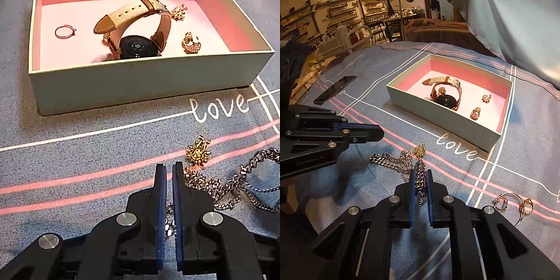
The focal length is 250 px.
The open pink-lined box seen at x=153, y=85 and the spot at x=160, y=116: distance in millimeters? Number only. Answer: 26
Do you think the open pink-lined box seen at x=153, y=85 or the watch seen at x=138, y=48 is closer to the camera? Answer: open pink-lined box
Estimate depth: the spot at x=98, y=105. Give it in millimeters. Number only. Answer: 193
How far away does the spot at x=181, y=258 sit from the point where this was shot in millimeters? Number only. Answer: 70
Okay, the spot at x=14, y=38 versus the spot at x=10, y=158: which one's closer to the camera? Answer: spot at x=10, y=158
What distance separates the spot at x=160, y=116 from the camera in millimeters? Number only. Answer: 199
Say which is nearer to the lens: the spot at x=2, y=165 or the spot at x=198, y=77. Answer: spot at x=2, y=165
